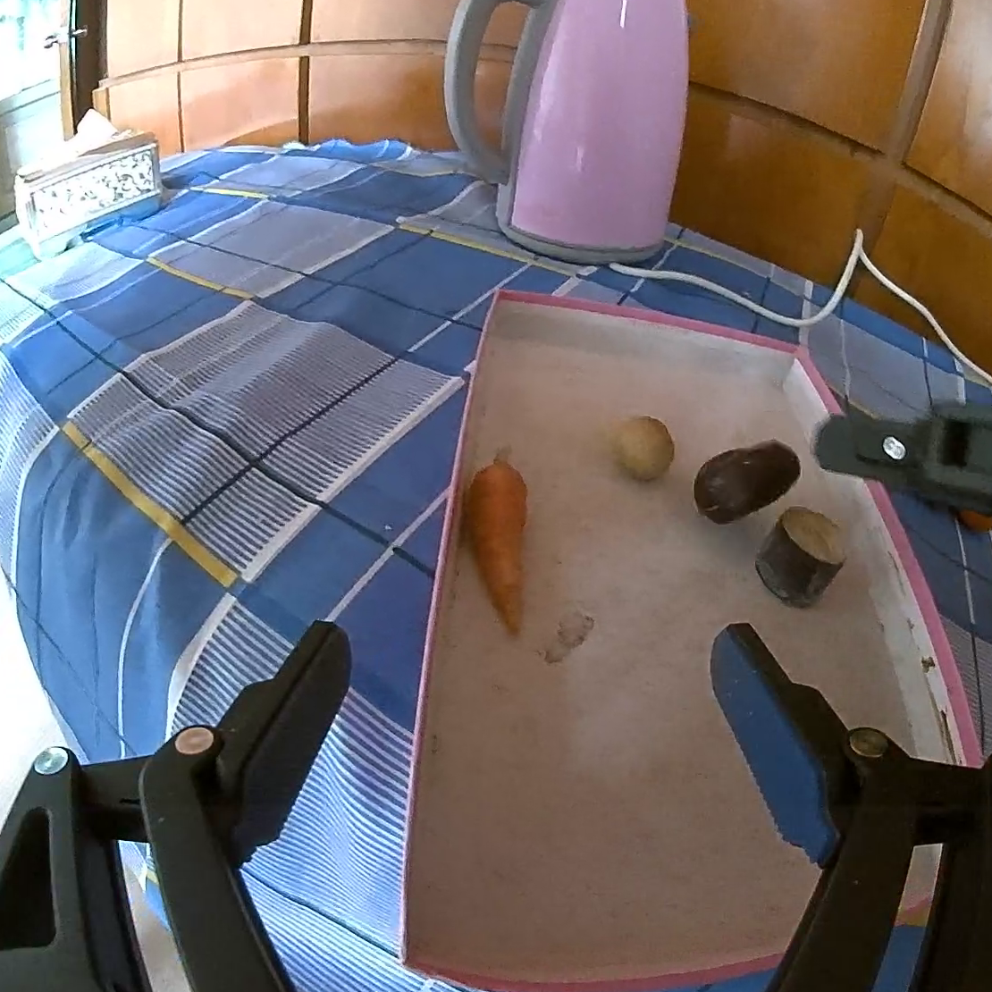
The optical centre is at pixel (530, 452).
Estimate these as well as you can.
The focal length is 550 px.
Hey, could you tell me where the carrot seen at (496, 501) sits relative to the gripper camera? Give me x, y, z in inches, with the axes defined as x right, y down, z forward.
(-0.5, 0.3, 7.7)
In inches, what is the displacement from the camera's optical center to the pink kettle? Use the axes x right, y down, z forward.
(1.7, -9.1, 14.2)
